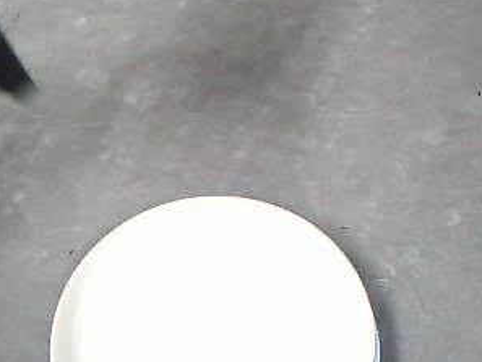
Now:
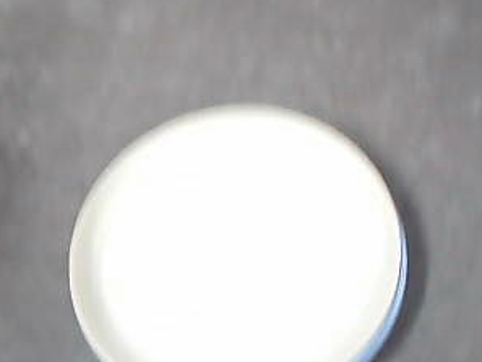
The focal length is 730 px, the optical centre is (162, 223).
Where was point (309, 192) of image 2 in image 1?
[290, 284]
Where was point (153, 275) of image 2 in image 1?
[130, 350]
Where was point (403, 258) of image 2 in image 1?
[376, 361]
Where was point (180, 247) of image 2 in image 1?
[160, 325]
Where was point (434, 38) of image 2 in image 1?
[420, 149]
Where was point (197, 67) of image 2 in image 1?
[193, 150]
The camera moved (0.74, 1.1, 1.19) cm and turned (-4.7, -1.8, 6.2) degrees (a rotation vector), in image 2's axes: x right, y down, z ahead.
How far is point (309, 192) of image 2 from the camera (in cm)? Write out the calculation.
Same point in image 1: (290, 284)
Lens distortion: small
Corrected for the turn = (290, 284) rotated by (4.7, 1.8, -6.2) degrees = (316, 209)
Disparity in y = 209 - 192 = 17 px
Pixels from centre = 209 - 223 = -14 px
Depth = (focal length · move down - pixels from centre · move ahead) / disparity = (730 · 1.1 - (-14) · 1.19) / 17 = (803 - (-16.66)) / 17 = 819.66 / 17 = 48.2 cm
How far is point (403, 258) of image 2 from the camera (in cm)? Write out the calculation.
Same point in image 1: (376, 361)
Lens distortion: small
Corrected for the turn = (376, 361) rotated by (4.7, 1.8, -6.2) degrees = (409, 276)
Disparity in y = 276 - 258 = 18 px
Pixels from centre = 276 - 223 = 53 px
Depth = (focal length · move down - pixels from centre · move ahead) / disparity = (730 · 1.1 - 53 · 1.19) / 18 = (803 - 63.07) / 18 = 739.93 / 18 = 41.1 cm
